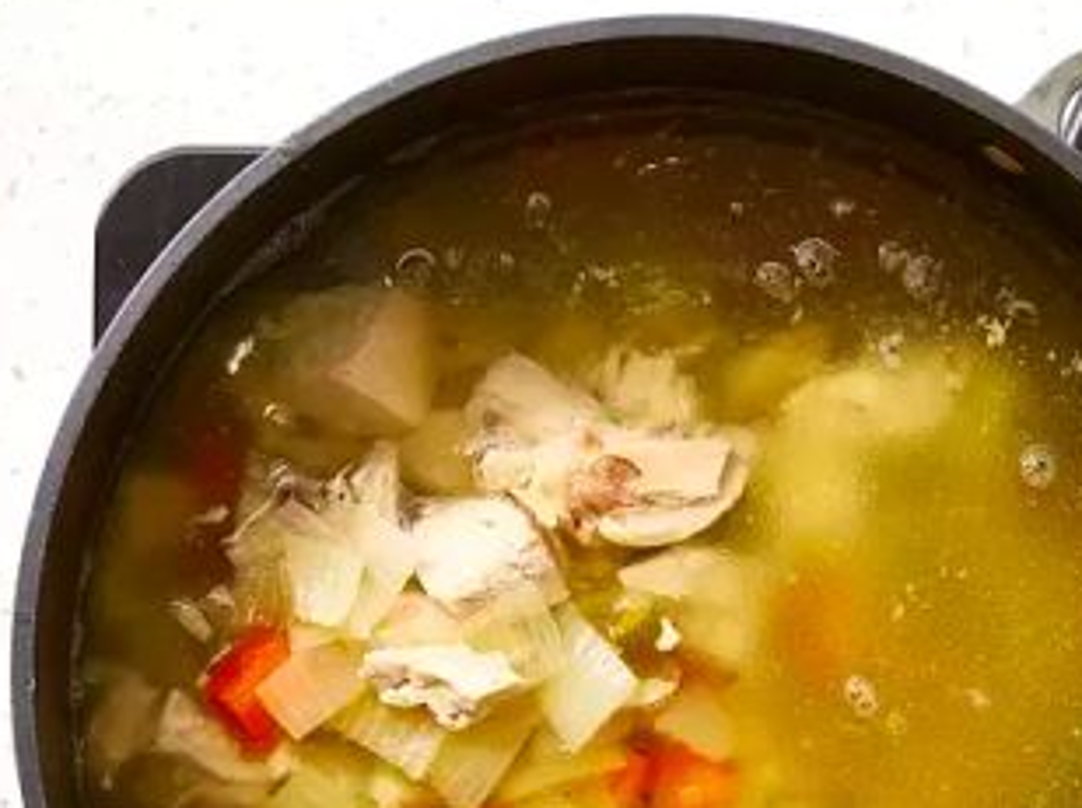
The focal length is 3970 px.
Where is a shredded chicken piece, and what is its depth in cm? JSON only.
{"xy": [597, 459], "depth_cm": 91.5}
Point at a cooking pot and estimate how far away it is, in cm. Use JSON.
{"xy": [600, 82], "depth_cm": 90.6}
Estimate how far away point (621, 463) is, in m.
0.915
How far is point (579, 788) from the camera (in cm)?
91.5
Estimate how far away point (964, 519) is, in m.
0.920
